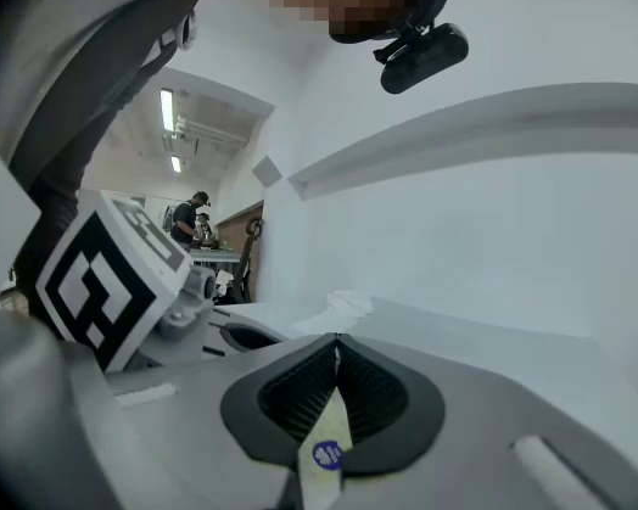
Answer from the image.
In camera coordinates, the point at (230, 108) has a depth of 2.441 m.
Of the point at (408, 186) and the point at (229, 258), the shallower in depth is the point at (408, 186).
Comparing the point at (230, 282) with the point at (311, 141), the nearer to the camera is the point at (311, 141).
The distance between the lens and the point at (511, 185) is 0.393 m.
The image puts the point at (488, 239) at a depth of 0.471 m.
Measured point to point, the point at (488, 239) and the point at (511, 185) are 0.209 m apart.
